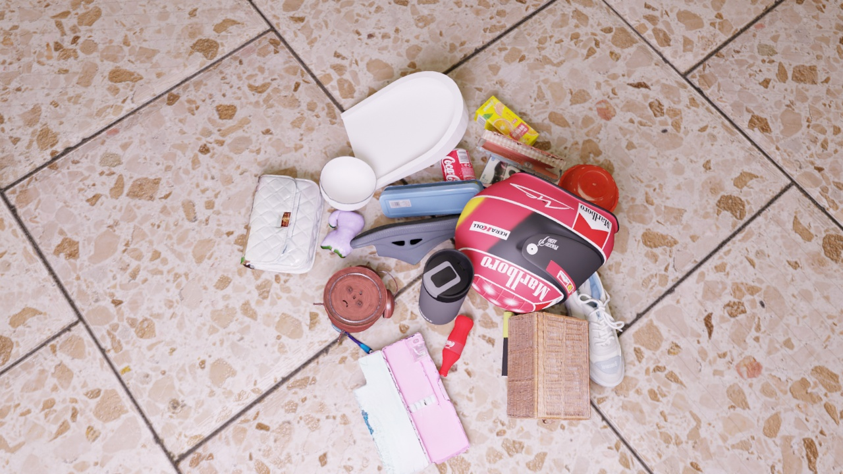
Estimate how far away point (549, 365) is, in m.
1.041
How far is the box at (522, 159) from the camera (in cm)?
124.9
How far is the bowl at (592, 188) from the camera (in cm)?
125.7
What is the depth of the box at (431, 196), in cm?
121.1
